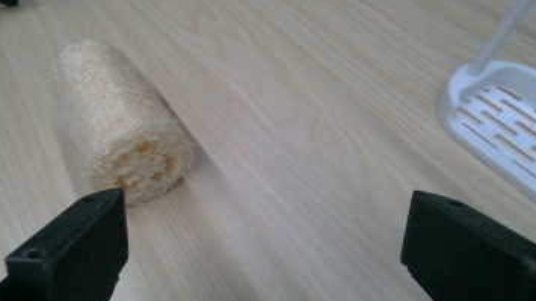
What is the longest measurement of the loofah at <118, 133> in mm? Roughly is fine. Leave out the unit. 87
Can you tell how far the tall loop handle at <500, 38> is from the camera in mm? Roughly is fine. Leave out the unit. 171
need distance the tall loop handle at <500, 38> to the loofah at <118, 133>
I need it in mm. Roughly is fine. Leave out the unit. 198
